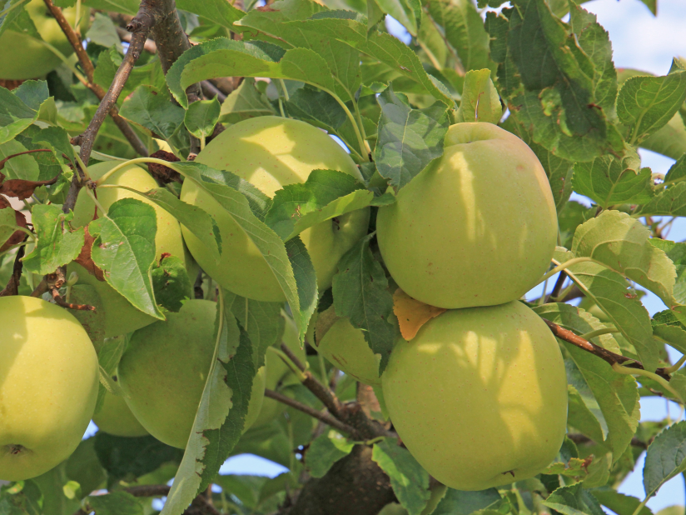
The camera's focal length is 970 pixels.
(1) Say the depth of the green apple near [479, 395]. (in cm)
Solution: 39.7
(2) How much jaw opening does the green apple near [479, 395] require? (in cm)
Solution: 7.7
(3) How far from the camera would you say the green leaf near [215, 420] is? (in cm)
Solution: 41.7
